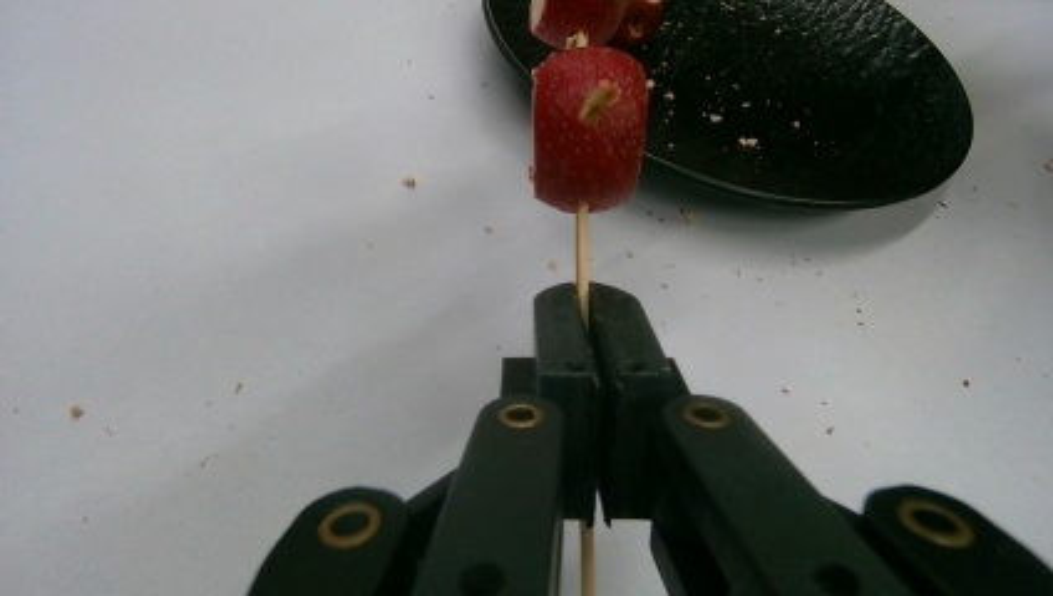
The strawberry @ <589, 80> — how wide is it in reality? about 1.7 cm
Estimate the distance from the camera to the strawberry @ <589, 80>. about 8.2 cm
